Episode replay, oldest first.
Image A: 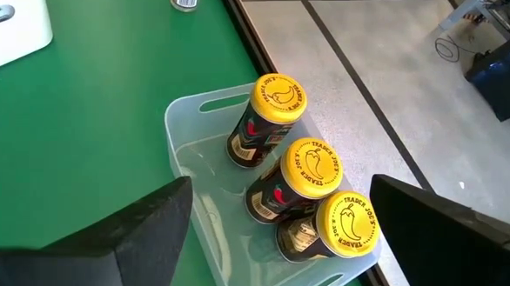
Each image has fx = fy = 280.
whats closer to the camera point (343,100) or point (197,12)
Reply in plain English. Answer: That's point (197,12).
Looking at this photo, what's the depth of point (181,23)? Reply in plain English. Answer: It's about 40.2 centimeters away.
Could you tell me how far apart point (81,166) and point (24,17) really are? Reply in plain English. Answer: Roughly 15.7 centimeters.
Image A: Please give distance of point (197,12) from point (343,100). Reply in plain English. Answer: Looks like 141.1 centimeters.
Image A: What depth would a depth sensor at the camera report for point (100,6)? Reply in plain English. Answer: I'd estimate 37.0 centimeters.
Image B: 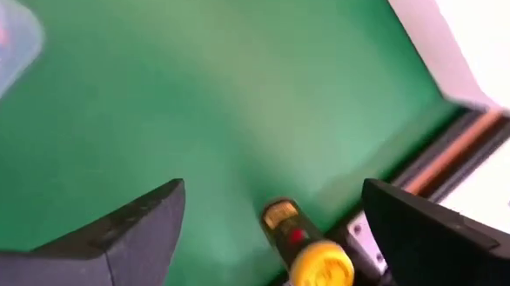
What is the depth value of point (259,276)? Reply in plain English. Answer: Approximately 33.5 centimeters.
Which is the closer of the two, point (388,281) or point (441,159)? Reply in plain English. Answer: Pretty sure it's point (388,281).
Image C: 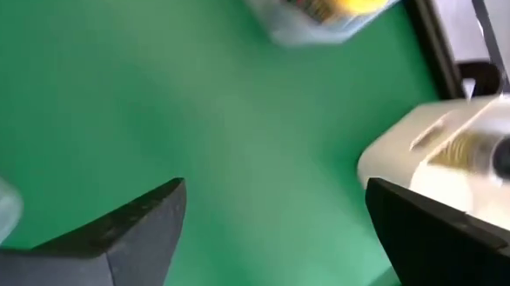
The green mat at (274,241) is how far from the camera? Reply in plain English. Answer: About 30.4 centimeters from the camera.
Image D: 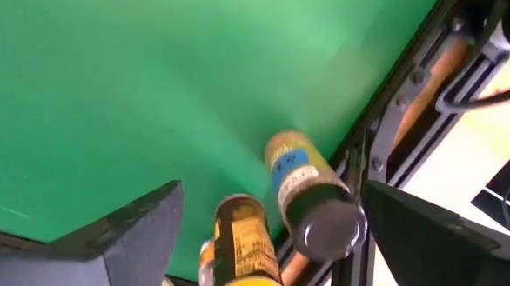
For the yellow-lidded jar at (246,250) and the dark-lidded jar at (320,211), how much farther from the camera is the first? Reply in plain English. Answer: The yellow-lidded jar at (246,250) sits 4.4 centimeters further back.
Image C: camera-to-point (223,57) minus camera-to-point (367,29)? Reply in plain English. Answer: Something like -4.0 centimeters.
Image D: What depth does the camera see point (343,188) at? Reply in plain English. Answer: Approximately 18.1 centimeters.
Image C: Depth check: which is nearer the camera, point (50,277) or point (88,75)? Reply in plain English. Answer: Point (50,277) is closer.
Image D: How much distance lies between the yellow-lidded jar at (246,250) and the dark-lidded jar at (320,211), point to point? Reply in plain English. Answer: Best guess: 7.6 centimeters.
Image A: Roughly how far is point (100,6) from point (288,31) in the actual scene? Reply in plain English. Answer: Approximately 158.2 centimeters.
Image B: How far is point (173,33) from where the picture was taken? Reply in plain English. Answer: The camera is 26.1 centimeters from point (173,33).
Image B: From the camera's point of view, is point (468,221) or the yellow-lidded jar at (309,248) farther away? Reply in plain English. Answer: The more distant is the yellow-lidded jar at (309,248).
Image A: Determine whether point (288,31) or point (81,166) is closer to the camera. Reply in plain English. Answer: It's point (81,166).
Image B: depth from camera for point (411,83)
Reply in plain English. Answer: Maybe 32.8 centimeters.
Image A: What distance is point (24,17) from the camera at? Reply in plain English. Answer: 27.3 centimeters or so.
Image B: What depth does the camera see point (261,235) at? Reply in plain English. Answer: Estimated at 32.5 centimeters.
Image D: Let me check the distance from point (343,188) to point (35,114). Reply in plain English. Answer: Around 25.2 centimeters, point to point.
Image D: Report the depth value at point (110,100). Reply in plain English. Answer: I'd estimate 23.3 centimeters.
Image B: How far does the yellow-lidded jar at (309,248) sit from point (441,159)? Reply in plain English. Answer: It's about 22.7 centimeters.
